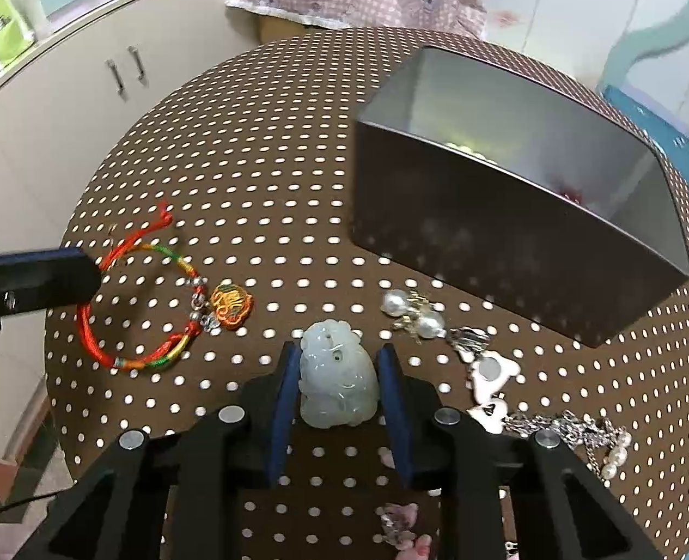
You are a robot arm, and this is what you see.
the point at 517,360 further than 0.05 m from cam
Answer:
Yes.
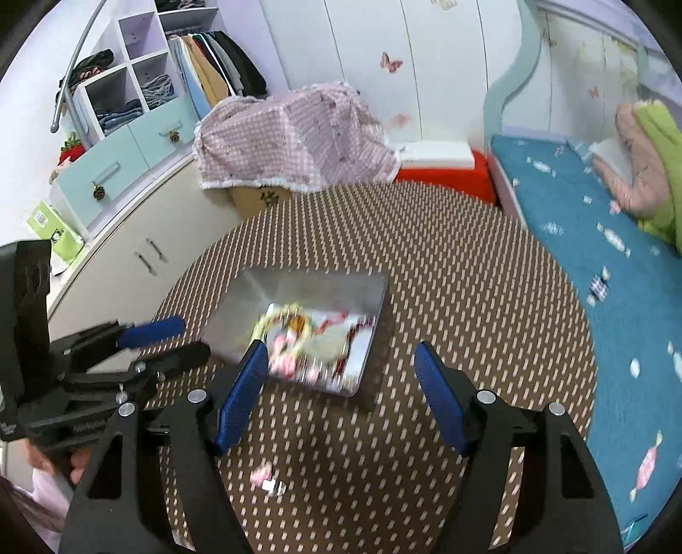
the point at 516,384 further than 0.3 m from cam
Answer:
No.
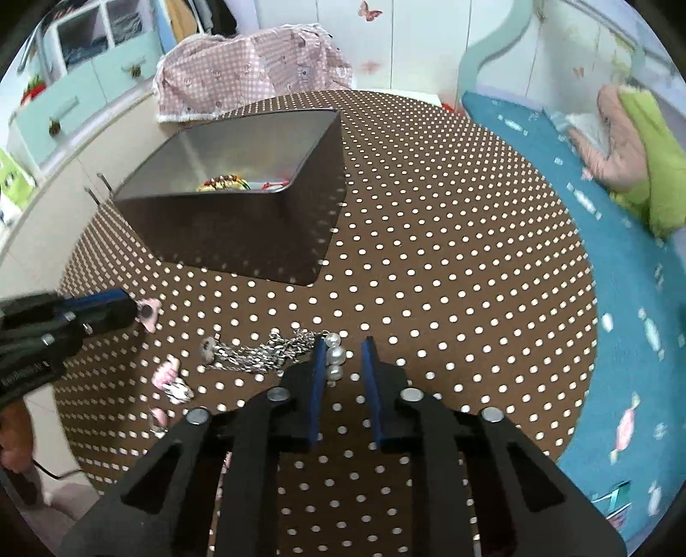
the point at 200,332 further than 0.35 m from cam
Answer:
No.
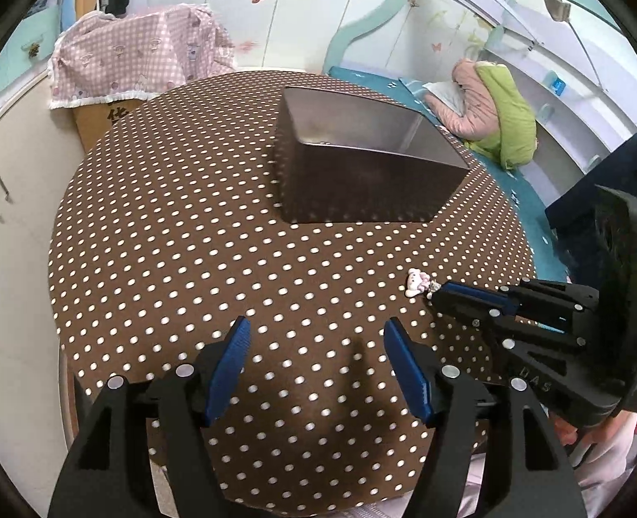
the point at 337,75 further than 1.7 m from cam
Answer:
No.
